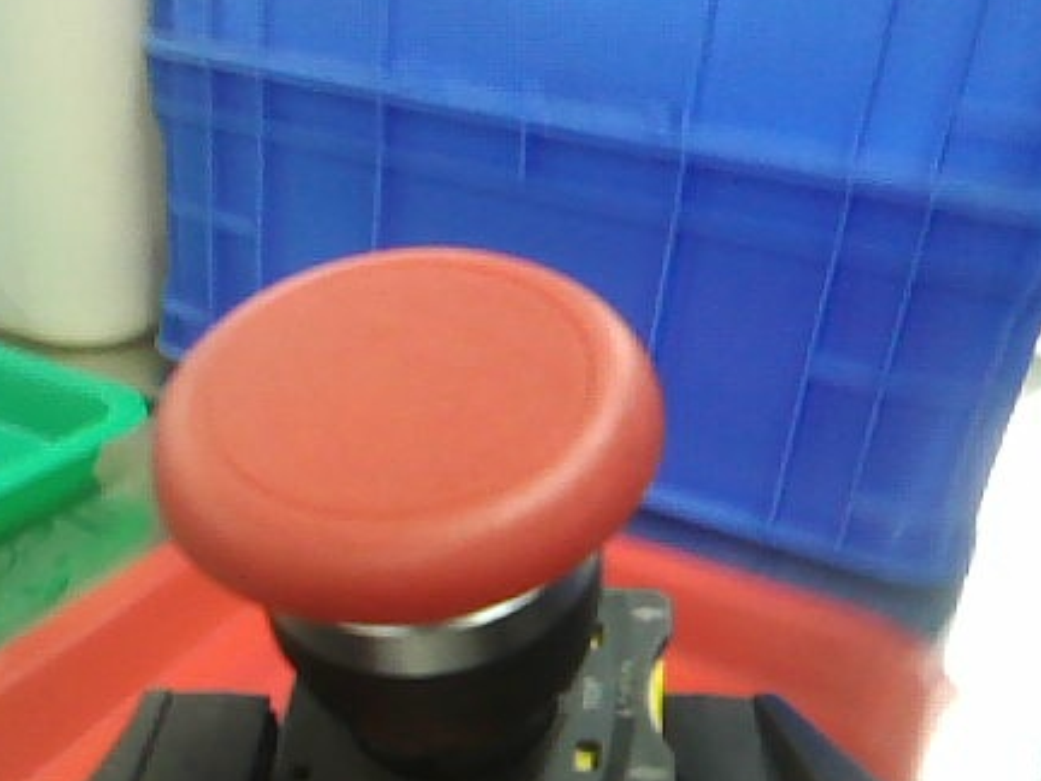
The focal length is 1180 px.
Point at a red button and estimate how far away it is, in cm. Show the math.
Location: (406, 439)
Opposite edges: (157, 436), (661, 436)
Span in pixels = 661 − 157 = 504 px
Real span ≈ 3.7 cm
Distance from the camera = focal length × real span / span in pixels = 1180 × 3.7 / 504 = 8.7 cm
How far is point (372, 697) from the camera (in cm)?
9.3
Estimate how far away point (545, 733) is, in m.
0.108
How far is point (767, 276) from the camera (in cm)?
46.9
